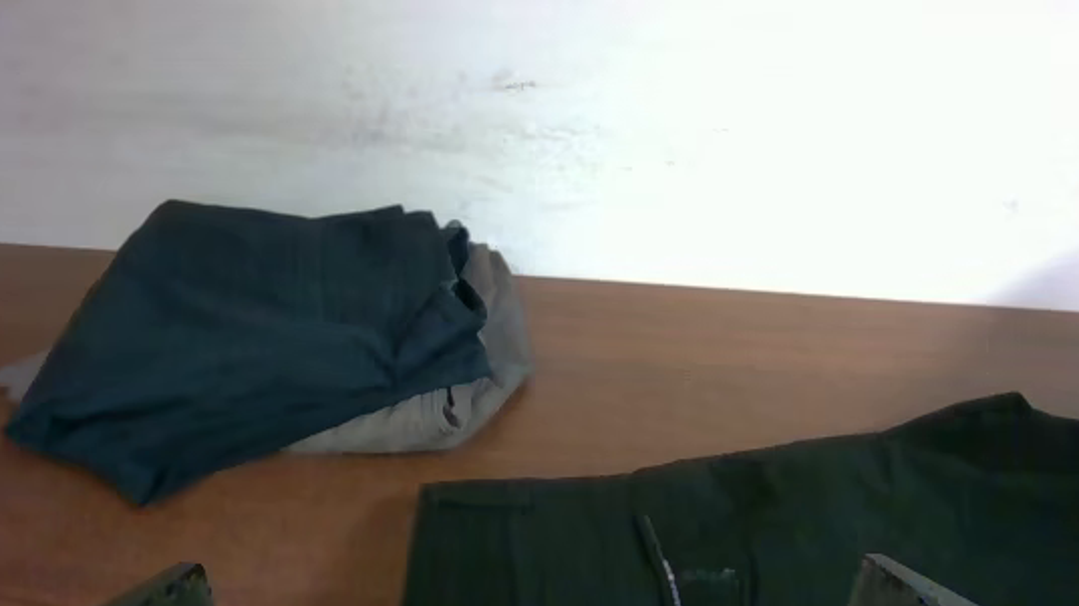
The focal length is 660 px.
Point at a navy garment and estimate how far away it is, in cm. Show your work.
Pixel: (268, 323)
Opposite edges: (23, 401), (465, 237)
Size in pixels = √((465 - 23)² + (401 - 237)²) = 471 px
Physical size ≈ 30.3 cm
Distance = focal length × physical size / size in pixels = 660 × 30.3 / 471 = 42.5 cm
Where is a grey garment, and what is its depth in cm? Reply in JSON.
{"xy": [435, 419], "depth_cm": 36.9}
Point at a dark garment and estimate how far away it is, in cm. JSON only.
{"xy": [627, 596], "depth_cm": 30.1}
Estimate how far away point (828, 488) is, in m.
0.37
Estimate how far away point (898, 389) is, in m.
0.49
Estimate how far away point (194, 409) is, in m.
0.35
